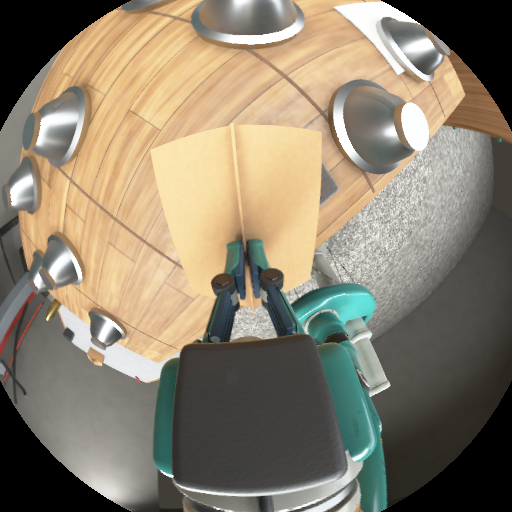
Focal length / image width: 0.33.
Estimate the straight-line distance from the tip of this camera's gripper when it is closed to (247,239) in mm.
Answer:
19

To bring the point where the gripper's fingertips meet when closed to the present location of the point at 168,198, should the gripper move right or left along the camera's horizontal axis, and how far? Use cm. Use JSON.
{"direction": "left", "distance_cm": 7.5}

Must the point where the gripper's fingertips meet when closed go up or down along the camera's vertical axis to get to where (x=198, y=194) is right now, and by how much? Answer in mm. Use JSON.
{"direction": "up", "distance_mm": 55}

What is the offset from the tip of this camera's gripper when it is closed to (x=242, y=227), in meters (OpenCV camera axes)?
(-0.002, -0.025, -0.012)

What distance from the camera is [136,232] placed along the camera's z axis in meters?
0.435

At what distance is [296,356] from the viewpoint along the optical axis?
3.0cm

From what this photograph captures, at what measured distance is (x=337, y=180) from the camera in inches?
15.65

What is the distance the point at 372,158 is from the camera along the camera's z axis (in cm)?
30.5

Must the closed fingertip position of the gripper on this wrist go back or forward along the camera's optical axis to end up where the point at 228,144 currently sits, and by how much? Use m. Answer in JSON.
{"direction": "back", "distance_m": 0.038}

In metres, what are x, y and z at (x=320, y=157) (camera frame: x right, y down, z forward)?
(0.060, -0.092, 0.135)

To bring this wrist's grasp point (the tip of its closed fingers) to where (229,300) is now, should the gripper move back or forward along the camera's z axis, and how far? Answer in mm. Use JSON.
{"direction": "back", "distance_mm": 43}

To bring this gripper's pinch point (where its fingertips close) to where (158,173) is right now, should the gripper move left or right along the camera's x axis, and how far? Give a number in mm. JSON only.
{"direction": "left", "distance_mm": 83}

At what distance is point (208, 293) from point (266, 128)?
186mm

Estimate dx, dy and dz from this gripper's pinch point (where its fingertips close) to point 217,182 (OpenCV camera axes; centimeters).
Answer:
(-2.1, -5.9, -1.9)

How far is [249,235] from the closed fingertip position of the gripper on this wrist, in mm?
22

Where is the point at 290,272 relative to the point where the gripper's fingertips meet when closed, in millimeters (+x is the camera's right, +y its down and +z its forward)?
(47, 14, 56)

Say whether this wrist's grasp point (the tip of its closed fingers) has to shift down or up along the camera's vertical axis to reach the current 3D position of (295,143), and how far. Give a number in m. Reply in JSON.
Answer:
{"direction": "up", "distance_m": 0.096}

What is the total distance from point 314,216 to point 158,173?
160 millimetres

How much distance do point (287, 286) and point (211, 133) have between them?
0.579 feet

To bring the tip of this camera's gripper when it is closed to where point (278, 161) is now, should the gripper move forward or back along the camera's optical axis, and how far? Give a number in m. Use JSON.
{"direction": "back", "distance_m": 0.018}
